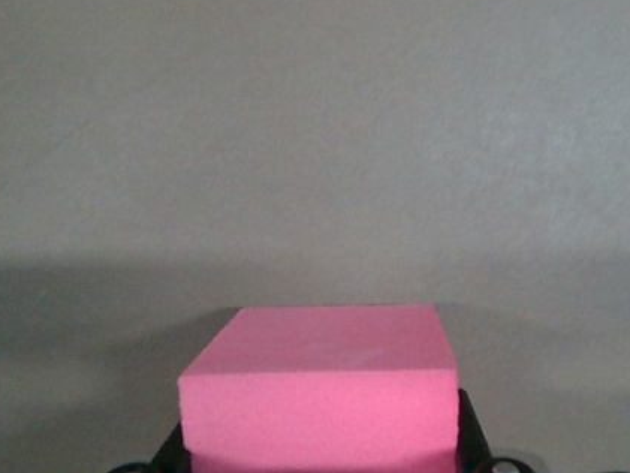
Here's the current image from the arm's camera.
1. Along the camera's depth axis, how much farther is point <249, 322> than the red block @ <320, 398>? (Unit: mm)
46mm
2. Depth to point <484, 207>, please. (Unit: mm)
195mm
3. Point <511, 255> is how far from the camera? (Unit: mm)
195mm
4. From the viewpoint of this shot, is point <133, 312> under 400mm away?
yep
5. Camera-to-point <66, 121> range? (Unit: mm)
202mm
